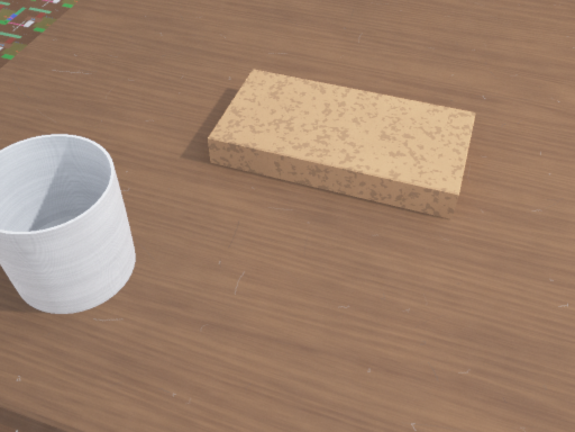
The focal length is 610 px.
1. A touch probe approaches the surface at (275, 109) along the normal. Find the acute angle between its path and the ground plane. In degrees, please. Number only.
90
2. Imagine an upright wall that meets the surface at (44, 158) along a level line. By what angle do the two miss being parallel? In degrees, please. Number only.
0
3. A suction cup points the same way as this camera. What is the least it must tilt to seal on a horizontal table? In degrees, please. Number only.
43
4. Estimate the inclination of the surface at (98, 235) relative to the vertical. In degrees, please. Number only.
1
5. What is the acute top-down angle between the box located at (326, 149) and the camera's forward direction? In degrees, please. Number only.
71
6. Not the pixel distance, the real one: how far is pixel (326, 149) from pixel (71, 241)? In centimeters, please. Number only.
16
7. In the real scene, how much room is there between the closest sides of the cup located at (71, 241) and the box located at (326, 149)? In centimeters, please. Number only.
7
